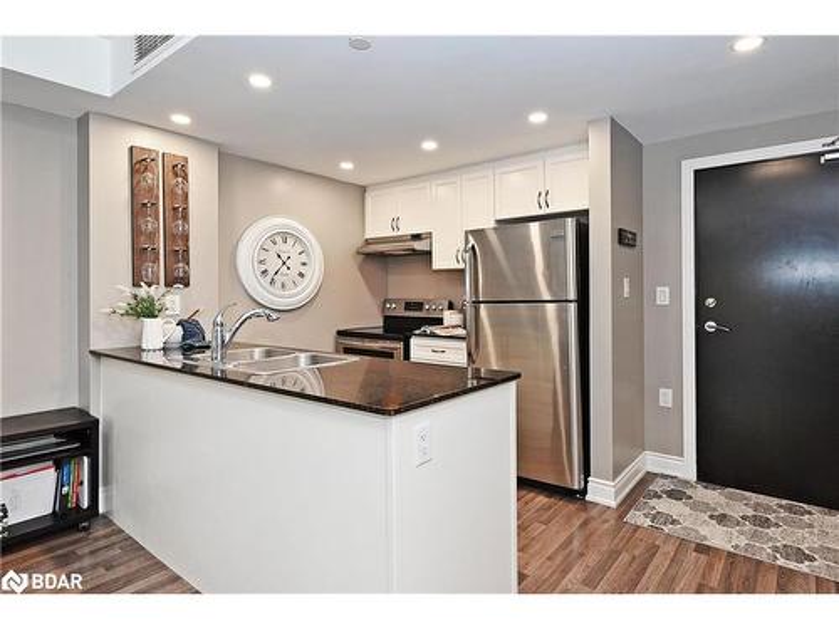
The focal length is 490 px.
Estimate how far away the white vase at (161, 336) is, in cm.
260.5
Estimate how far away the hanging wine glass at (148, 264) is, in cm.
280.5
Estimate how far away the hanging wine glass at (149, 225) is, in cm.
281.4
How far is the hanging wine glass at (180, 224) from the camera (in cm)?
293.6
